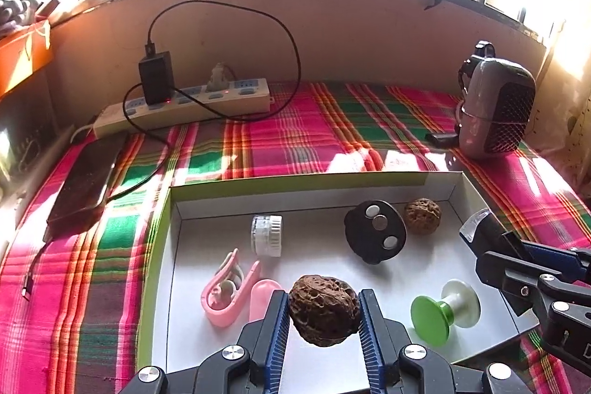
versus the small white round container at (x=266, y=225), the white power strip in camera depth: farther
Compared with the white power strip, the pink clip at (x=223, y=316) is, in distance from the camera, closer.
Sliding the pink clip over to the small white round container at (x=266, y=225) would move it in the image in this vertical direction: up.
The answer for where the white power strip is vertically in the image relative to the small white round container at (x=266, y=225) is up.
